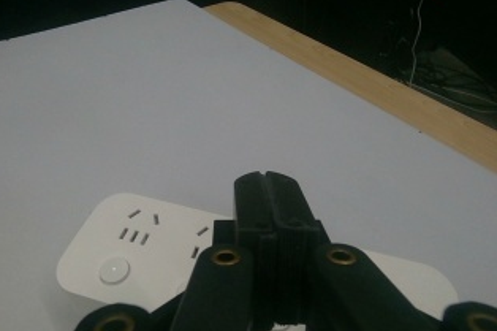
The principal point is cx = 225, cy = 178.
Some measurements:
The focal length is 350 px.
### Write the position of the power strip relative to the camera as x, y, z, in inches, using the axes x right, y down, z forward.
(-1.8, 1.3, 7.5)

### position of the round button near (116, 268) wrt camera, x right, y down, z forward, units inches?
(-2.2, 1.8, 6.9)

